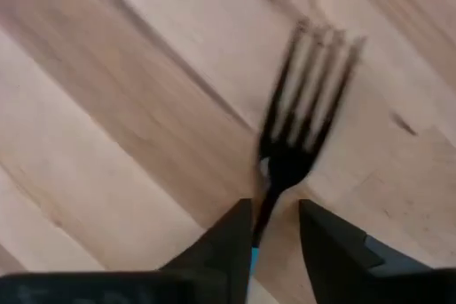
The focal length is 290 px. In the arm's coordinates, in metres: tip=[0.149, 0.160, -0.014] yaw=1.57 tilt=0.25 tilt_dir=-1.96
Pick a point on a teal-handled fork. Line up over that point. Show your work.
Teal-handled fork: pixel (288, 165)
Going straight down, the gripper lands at: (280, 208)
Offset right in the image ~ 0.003 m
Offset up in the image ~ 0.017 m
Image right, in the arm's axes = (cos(yaw), sin(yaw)) = (cos(1.57), sin(1.57)) = (0.001, 1.000)
Image up, in the arm's axes = (-sin(yaw), cos(yaw)) = (-1.000, 0.001)
Move = offset right * image right + offset up * image up = 0.003 * (0.001, 1.000) + 0.017 * (-1.000, 0.001) = (-0.017, 0.003) m
Target = tip + move = (0.149, 0.160) + (-0.017, 0.003) = (0.132, 0.163) m
Distance to move = sqrt((-0.017)**2 + 0.003**2) = 0.017 m
Lined up to begin with (within 0.02 m)? 0.017 < 0.02, so yes
